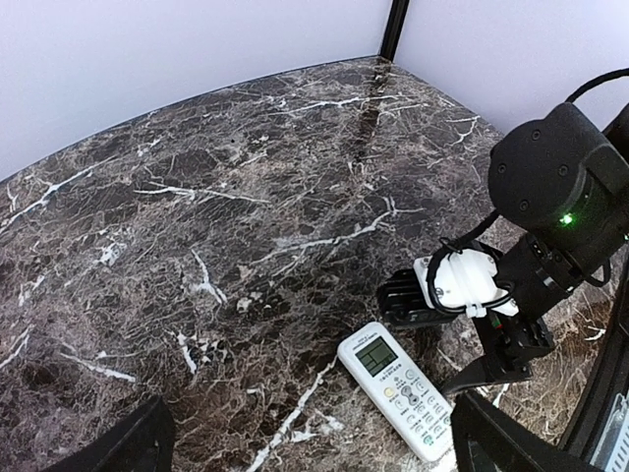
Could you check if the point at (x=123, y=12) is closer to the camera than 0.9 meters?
yes
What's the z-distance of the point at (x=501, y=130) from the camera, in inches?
25.9 inches
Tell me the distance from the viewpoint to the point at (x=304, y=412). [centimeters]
25.3 centimeters
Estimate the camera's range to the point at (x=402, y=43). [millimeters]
761 millimeters
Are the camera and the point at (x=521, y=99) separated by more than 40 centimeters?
yes
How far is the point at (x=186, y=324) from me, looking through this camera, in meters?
0.288 meters
